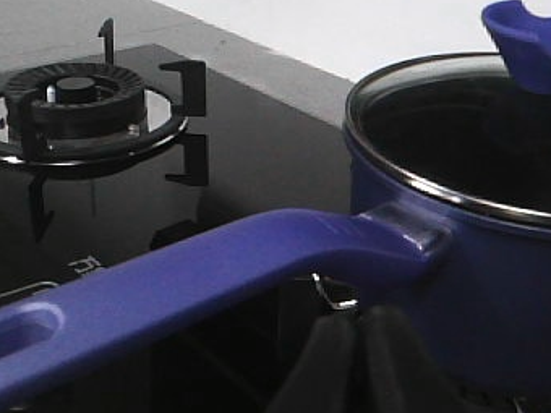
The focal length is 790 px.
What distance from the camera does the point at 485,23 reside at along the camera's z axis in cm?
31.4

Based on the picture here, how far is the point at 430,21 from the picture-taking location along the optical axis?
0.70m

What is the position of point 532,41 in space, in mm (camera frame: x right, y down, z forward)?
(100, -64, 298)

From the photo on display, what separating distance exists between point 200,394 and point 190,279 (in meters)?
0.21

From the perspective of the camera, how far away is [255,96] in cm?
74.5

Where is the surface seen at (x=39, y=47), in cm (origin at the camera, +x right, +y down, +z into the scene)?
(-24.5, -16.8, 86.1)

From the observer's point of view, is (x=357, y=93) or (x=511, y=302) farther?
(x=357, y=93)

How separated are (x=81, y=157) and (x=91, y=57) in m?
0.24

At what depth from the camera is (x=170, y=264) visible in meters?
0.22

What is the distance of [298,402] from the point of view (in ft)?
0.29

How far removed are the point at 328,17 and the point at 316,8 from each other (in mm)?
18

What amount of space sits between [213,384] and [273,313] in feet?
0.21

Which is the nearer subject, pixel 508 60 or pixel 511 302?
pixel 511 302

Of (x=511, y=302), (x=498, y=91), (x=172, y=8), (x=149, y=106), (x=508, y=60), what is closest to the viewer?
(x=511, y=302)

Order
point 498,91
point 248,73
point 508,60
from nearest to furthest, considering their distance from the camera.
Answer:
point 508,60
point 498,91
point 248,73

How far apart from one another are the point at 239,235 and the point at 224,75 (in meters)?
0.58

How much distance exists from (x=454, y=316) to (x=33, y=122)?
453 millimetres

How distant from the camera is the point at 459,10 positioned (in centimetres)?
66.9

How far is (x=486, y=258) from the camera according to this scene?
27.9 cm

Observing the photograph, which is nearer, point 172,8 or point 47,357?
point 47,357

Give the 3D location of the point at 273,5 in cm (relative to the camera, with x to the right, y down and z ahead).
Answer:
(-0.3, -22.0, 86.1)

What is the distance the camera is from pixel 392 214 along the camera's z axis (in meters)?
0.29

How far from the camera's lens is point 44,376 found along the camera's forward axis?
18.6 cm
